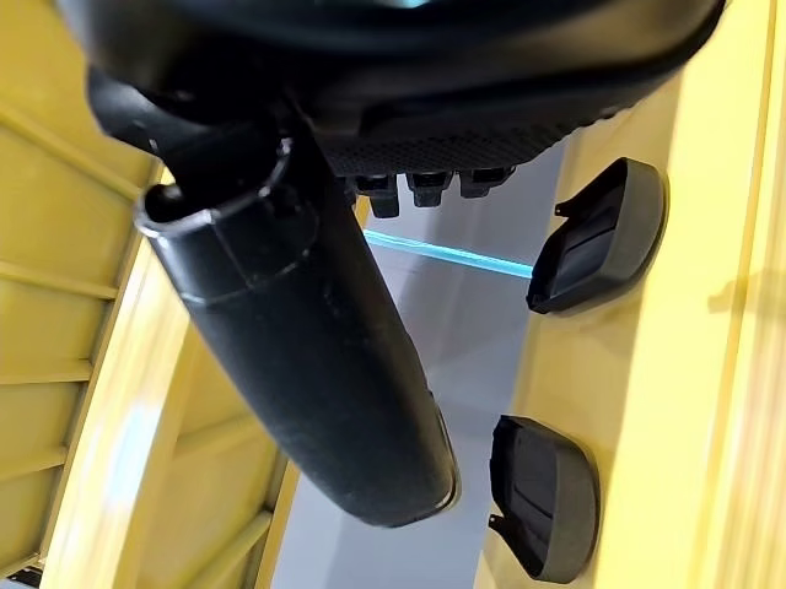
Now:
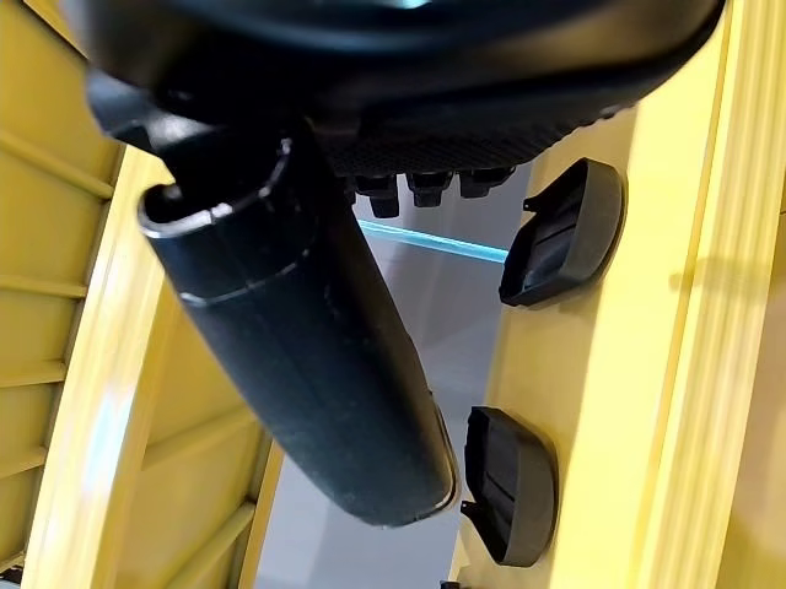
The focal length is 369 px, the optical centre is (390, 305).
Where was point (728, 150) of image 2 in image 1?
[779, 150]
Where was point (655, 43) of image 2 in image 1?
on the gripper
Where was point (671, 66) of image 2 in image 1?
on the gripper
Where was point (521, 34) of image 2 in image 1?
on the gripper
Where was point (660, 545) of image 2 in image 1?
[719, 572]
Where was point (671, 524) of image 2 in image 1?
[731, 549]
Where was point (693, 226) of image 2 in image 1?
[745, 228]
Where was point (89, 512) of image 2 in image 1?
[114, 518]
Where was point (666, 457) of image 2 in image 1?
[724, 475]
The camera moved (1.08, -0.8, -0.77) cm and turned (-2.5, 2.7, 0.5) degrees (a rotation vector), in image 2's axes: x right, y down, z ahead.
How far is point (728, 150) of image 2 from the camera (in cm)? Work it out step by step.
Same point in image 1: (779, 150)
Lens distortion: too large to triangulate
Depth by eye: about 26.0 cm
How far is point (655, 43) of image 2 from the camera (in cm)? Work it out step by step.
Same point in image 1: it moves with the camera, so can't triangulate
Depth by eye: about 4.5 cm
